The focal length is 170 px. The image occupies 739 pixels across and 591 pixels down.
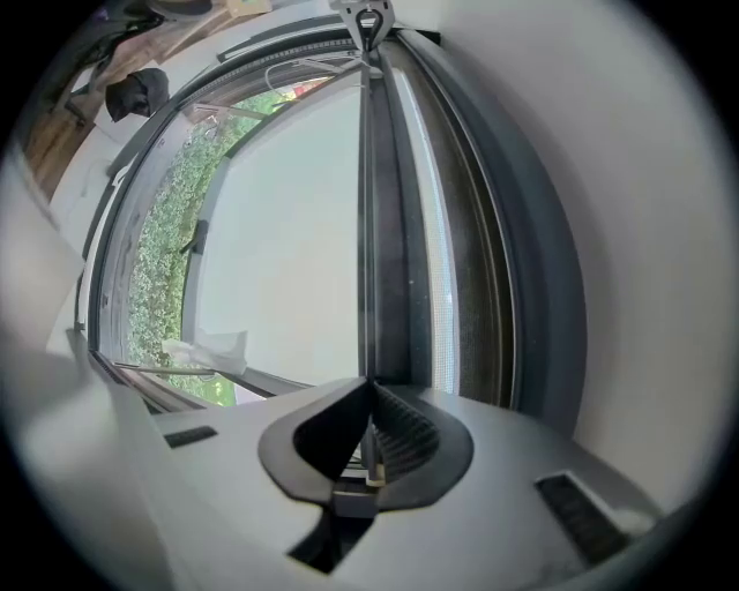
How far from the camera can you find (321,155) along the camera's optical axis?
313 mm

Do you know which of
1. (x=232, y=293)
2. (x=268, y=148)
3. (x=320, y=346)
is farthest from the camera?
(x=268, y=148)

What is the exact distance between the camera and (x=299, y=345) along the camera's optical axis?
26.4 cm

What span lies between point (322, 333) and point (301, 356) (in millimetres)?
57

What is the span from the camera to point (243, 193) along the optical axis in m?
0.410

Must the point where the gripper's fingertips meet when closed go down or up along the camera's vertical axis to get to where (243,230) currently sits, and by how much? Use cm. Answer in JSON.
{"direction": "up", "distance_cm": 20.6}

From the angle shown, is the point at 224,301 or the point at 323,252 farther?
the point at 224,301

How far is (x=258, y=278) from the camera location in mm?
322

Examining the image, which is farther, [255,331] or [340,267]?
[255,331]

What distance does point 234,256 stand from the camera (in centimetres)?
36.9

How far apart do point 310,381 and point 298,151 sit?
1.660ft

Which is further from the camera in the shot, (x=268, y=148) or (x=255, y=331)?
(x=268, y=148)

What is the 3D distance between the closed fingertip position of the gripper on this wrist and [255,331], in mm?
297

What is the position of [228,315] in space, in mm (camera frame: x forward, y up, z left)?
(347, -60, 341)

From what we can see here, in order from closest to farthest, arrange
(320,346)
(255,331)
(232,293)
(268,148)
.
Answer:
(320,346) < (255,331) < (232,293) < (268,148)

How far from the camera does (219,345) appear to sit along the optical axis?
12.49 inches

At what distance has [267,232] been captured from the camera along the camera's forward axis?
0.334 metres

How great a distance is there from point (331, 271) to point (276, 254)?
0.141 meters

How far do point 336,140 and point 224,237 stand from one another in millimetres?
404

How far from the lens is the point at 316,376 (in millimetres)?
245

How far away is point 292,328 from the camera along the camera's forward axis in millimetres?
274

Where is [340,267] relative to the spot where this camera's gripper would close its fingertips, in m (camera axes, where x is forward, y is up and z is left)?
(0.151, 0.088, 0.039)

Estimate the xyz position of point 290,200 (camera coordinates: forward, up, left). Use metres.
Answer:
(0.324, 0.190, 0.169)

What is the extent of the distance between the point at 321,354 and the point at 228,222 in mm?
493

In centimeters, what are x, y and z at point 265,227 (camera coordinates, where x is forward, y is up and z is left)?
(33.9, 13.9, 23.4)

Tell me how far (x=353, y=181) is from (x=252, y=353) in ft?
1.235
